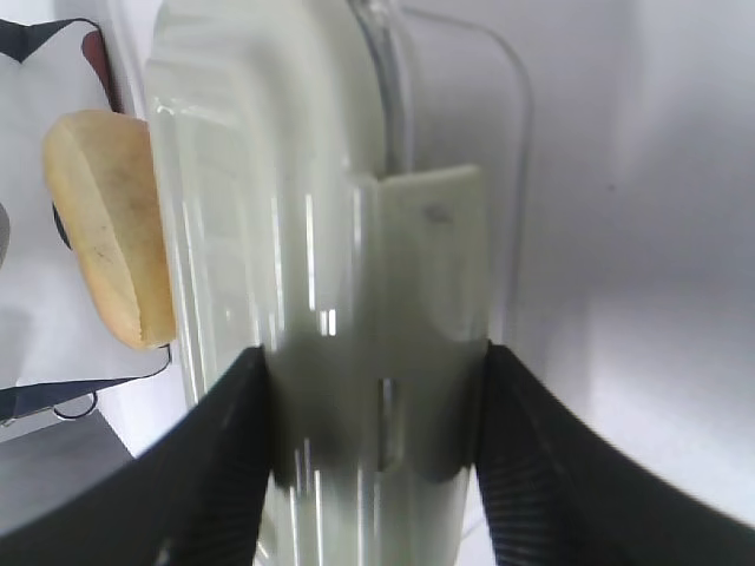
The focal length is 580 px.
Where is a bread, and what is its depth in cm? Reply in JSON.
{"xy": [107, 235], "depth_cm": 24.9}
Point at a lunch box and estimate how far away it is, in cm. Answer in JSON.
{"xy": [306, 235], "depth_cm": 9.5}
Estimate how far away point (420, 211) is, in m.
0.085
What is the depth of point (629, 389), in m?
0.128
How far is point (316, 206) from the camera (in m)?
0.092
